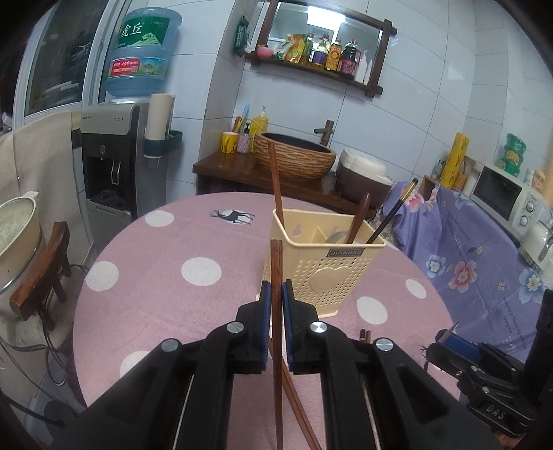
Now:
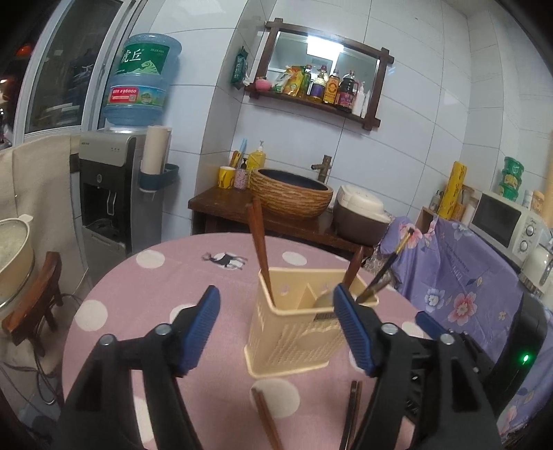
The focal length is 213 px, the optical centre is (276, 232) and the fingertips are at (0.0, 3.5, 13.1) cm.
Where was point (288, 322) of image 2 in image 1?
[303, 257]
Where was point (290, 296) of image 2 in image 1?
[303, 236]
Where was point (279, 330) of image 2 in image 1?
[294, 264]
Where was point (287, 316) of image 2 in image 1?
[304, 248]
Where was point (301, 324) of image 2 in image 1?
[315, 261]
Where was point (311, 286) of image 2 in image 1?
[321, 229]
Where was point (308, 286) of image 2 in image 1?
[319, 229]
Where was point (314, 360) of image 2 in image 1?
[325, 306]
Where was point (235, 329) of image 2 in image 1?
[246, 278]
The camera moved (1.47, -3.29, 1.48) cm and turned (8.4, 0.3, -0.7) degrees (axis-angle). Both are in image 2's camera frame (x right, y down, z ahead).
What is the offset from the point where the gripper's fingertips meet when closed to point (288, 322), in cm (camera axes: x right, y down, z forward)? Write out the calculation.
Match in image 1: (303, 257)
Lens distortion: too large to triangulate
Depth by eye ≈ 19.5 cm
Right of the camera ≈ 1.1 cm
Down from the camera ≈ 8.8 cm
From the fingertips = (right, down, depth) - fingertips = (1.1, 8.8, 19.5) - (0.0, 3.5, 13.1) = (1.1, 5.3, 6.4) cm
Would the fingertips close on that exact spot? no
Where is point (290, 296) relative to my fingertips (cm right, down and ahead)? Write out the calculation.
Match in image 1: (303, 236)
Lens distortion: too large to triangulate
Depth by eye ≈ 26.8 cm
Right of the camera ≈ 1.8 cm
Down from the camera ≈ 8.3 cm
From the fingertips = (right, down, depth) - fingertips = (1.8, 8.3, 26.8) - (0.0, 3.5, 13.1) = (1.8, 4.8, 13.7) cm
Would the fingertips close on that exact spot? no
